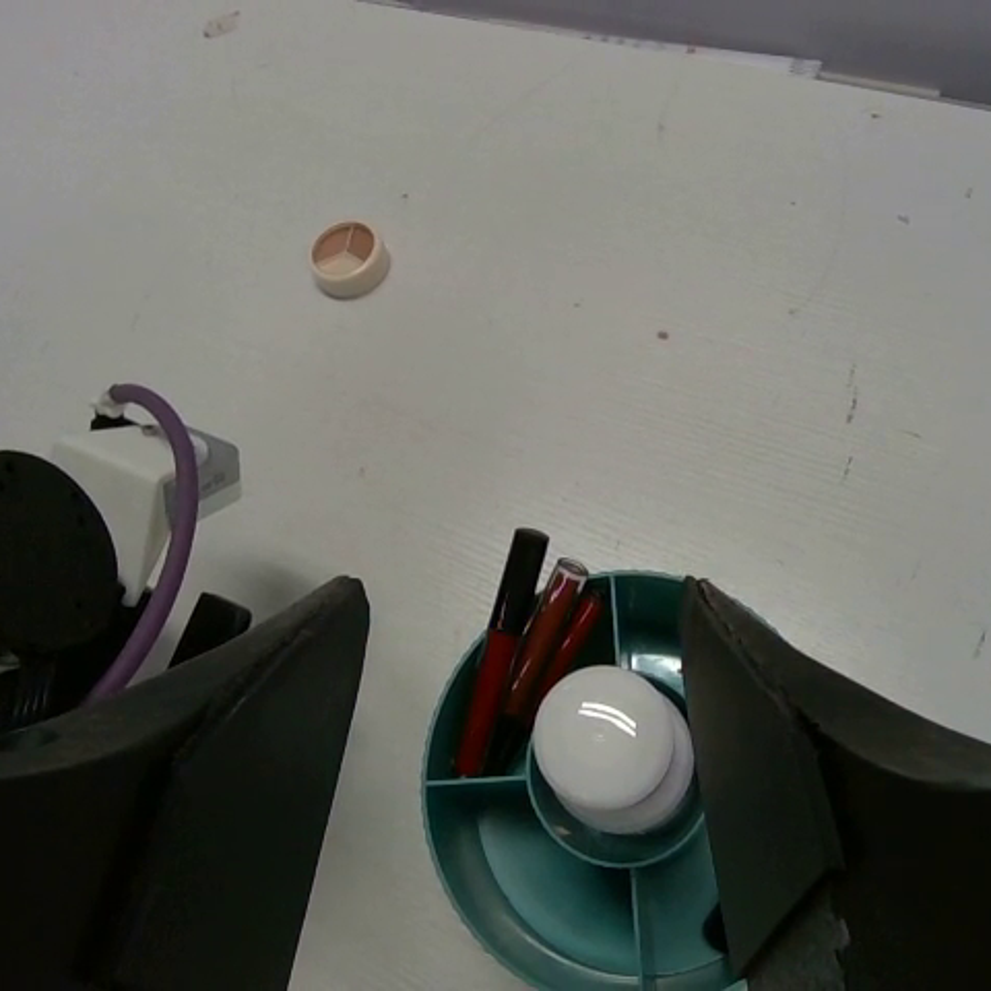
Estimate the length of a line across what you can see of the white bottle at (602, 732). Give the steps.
True size ≈ 4.8 cm
Opposite edges: (566, 678), (664, 824)
Apparent size = √((664 - 566)² + (824 - 678)²) = 176 px
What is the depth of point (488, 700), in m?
0.308
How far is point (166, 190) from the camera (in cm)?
57.5
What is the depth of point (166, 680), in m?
0.096
